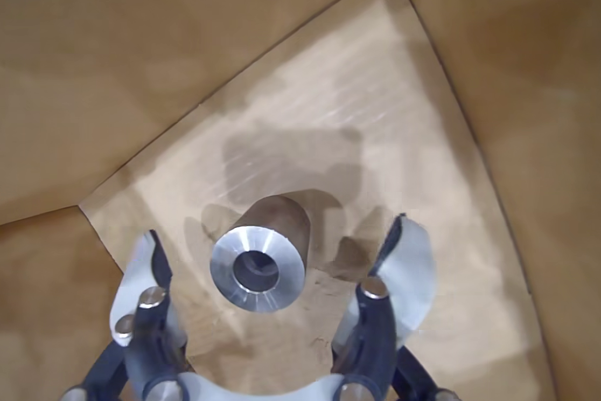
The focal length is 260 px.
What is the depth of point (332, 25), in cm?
10.9
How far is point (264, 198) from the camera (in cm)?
13.7
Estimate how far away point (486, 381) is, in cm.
14.2
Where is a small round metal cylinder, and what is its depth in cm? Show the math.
Location: (258, 263)
Opposite edges: (214, 247), (306, 258)
Apparent size = sqrt((306 - 214)^2 + (258 - 247)^2) = 93 px
Physical size: about 3.5 cm
Depth = focal length * physical size / apparent size = 260 * 3.5 / 93 = 9.8 cm
